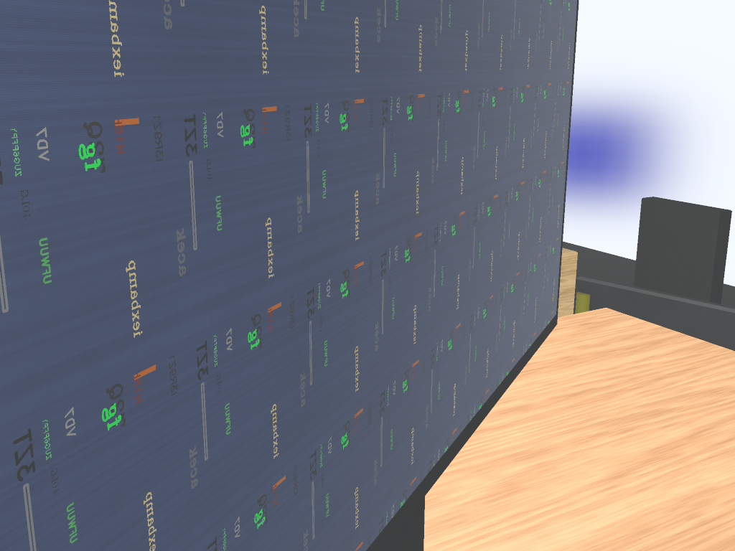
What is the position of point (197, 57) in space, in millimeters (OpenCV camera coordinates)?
(-40, -52, 190)

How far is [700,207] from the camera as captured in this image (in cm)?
304.5

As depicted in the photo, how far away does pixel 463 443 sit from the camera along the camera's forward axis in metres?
0.43

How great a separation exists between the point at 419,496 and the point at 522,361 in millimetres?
188

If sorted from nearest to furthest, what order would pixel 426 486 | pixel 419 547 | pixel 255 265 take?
1. pixel 255 265
2. pixel 426 486
3. pixel 419 547

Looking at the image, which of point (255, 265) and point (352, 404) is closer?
point (255, 265)

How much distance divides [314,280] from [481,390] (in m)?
0.22

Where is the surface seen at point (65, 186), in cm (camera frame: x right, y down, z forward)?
(-5.9, -1.7, 15.7)

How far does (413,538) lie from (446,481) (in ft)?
0.89

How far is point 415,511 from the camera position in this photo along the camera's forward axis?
403mm

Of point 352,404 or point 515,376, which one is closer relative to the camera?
point 352,404

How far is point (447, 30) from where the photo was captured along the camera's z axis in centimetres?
34.0

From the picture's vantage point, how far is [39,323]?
15.5 cm

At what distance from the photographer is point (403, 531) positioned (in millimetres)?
390

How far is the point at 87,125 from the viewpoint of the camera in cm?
16.1

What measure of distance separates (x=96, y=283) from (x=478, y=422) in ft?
1.06

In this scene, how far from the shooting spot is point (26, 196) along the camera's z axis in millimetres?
149

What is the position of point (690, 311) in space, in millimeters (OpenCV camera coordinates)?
(568, 63, 1412)

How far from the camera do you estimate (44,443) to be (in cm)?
16.0

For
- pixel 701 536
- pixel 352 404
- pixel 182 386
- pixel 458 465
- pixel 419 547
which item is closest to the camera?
pixel 182 386

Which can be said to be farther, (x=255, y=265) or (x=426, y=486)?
(x=426, y=486)

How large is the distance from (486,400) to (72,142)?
34.7 cm

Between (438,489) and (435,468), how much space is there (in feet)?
0.91
